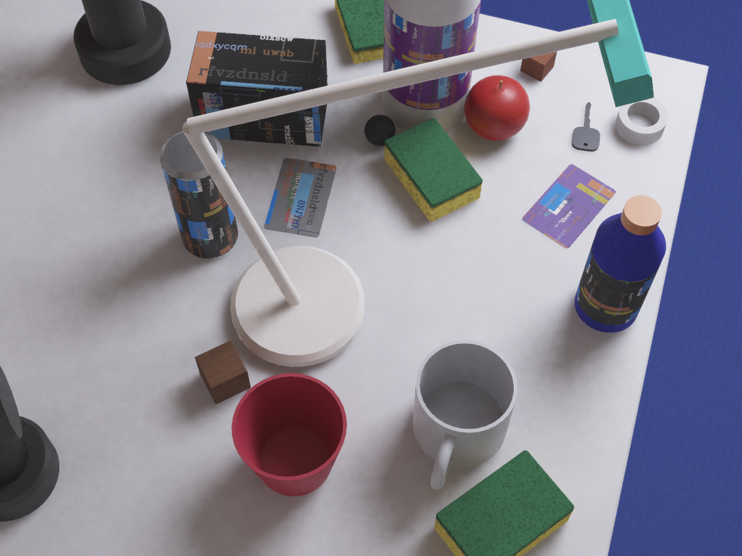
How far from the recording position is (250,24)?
3.838 feet

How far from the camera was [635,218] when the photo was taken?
85.9 centimetres

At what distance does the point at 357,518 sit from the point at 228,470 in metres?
0.117

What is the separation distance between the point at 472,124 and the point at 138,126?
0.336m

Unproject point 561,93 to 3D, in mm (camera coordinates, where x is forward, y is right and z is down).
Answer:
(1121, 197, -191)

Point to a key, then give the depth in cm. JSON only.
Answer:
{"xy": [586, 135], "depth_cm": 109.0}

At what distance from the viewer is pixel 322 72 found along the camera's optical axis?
1.039m

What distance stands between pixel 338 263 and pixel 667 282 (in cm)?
94.8

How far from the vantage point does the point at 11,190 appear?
105.8 centimetres

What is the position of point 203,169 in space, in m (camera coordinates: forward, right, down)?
(0.906, -0.140, -0.090)

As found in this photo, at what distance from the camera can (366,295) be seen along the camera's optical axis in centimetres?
99.9

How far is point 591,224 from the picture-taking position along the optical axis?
1.039m

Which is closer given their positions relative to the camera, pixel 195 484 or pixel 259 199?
pixel 195 484

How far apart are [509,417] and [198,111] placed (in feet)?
1.416

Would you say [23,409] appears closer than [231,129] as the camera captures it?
Yes

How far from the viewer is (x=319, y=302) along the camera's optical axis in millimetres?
975

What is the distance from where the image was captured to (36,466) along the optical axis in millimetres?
877

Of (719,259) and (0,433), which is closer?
(0,433)
